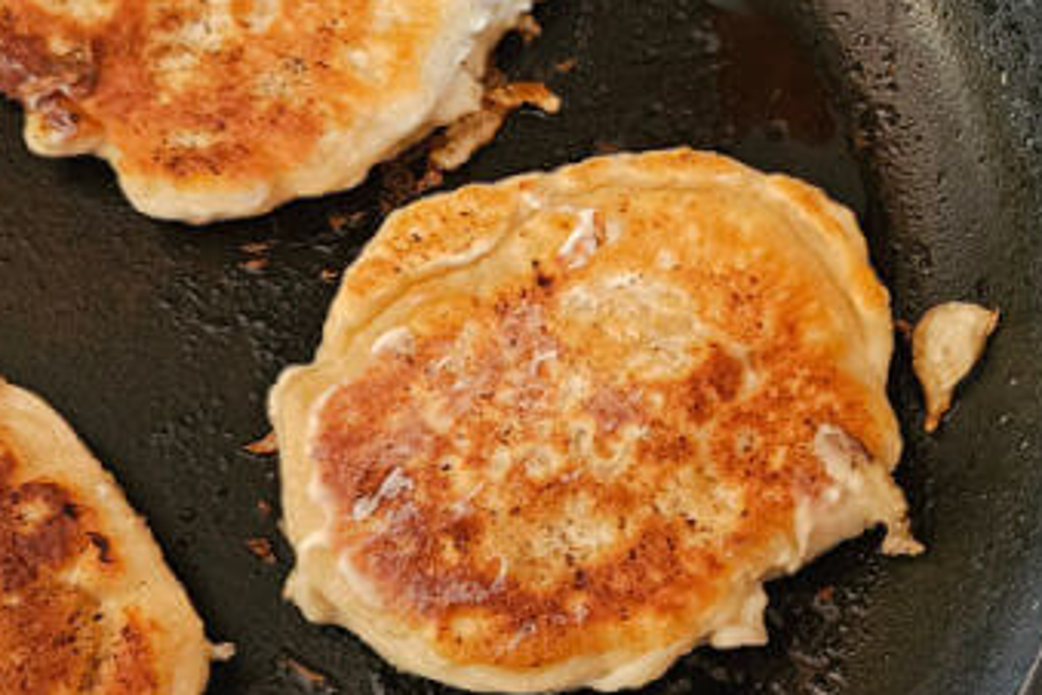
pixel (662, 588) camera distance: 28.8 cm.
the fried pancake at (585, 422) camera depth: 29.9 cm.
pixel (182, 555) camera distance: 29.9 cm.
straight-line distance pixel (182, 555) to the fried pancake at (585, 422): 6.6 cm.
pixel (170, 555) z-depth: 29.9 cm.
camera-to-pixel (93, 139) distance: 31.8 cm.
